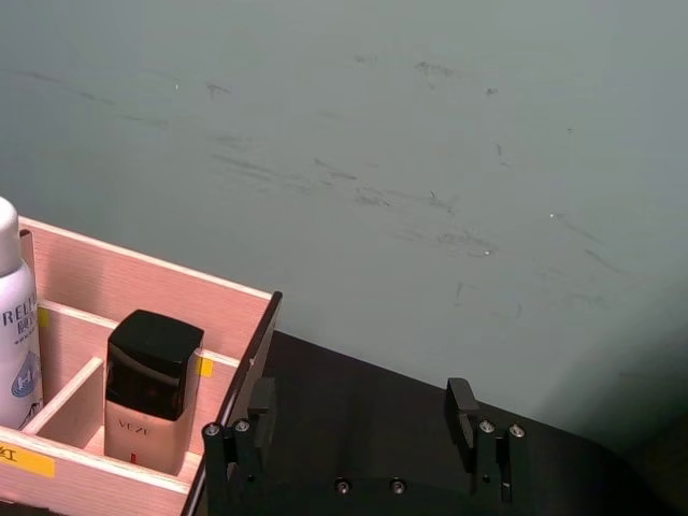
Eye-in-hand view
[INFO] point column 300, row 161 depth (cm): 38.3
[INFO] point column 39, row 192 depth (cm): 44.6
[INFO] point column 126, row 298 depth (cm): 28.0
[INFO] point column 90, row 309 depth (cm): 28.8
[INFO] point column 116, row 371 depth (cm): 19.6
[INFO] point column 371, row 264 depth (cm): 41.7
